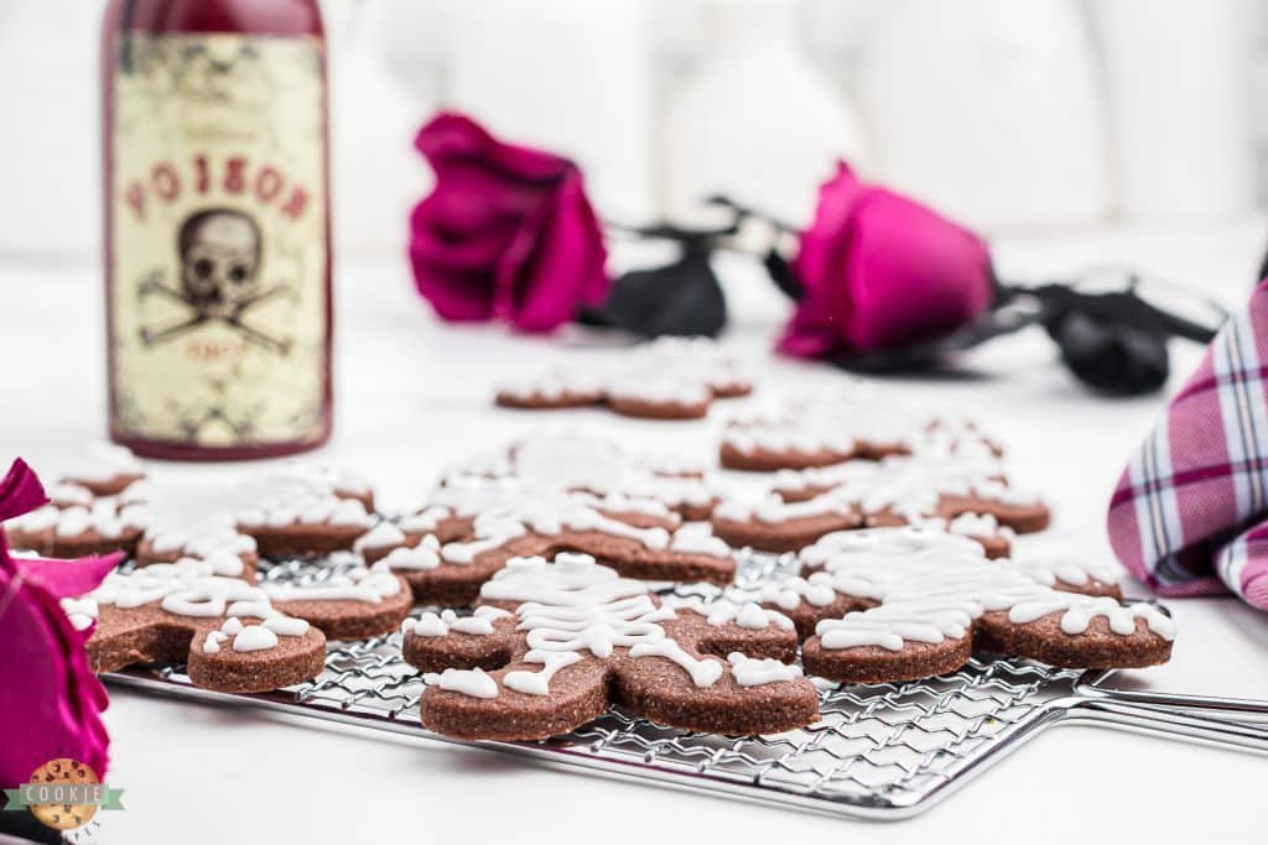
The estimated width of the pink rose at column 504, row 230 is 0.067 m.
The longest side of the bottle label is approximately 0.100 m.
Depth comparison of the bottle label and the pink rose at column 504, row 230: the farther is the pink rose.
